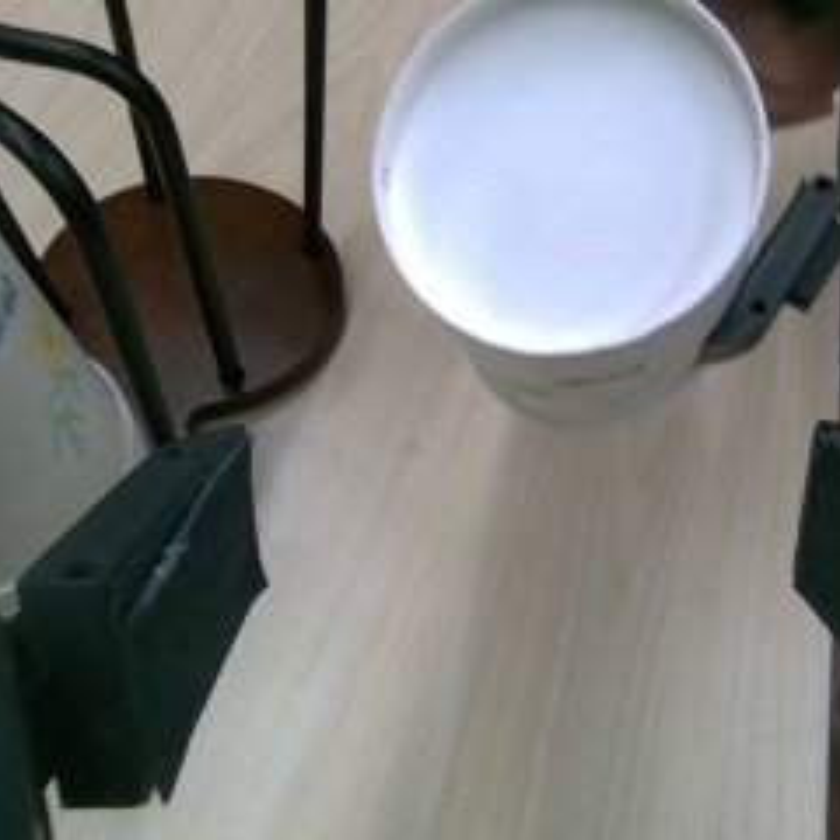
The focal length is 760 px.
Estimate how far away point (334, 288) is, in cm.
27.9
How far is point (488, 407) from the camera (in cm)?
27.3
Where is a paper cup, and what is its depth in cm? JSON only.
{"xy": [572, 159], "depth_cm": 10.5}
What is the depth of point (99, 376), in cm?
17.8
